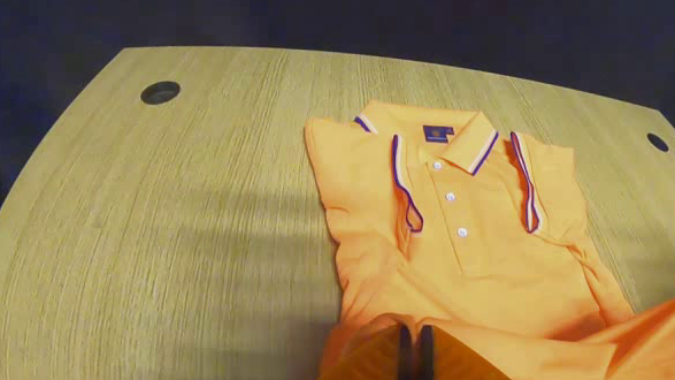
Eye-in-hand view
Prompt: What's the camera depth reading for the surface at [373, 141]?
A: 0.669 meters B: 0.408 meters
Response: B: 0.408 meters

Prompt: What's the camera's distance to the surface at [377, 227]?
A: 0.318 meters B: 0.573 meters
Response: A: 0.318 meters

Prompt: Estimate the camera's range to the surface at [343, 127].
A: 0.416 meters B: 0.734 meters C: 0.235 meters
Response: A: 0.416 meters

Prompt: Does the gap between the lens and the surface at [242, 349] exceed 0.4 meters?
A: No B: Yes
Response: A: No

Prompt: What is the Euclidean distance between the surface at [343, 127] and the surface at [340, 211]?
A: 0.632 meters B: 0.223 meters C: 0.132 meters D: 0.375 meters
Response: C: 0.132 meters

